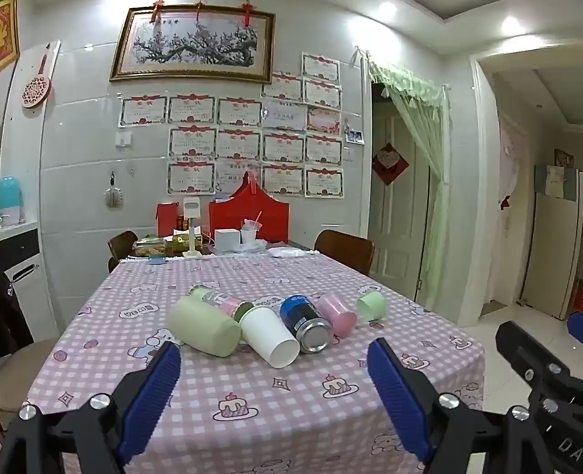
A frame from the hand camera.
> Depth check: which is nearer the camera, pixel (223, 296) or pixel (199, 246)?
Pixel (223, 296) is nearer.
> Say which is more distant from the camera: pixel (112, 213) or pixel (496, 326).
The farther one is pixel (496, 326).
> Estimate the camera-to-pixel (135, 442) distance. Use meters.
The depth is 0.06 m.
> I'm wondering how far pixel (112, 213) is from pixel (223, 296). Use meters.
Close to 1.25 m.
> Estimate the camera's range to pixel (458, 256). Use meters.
2.14 m.
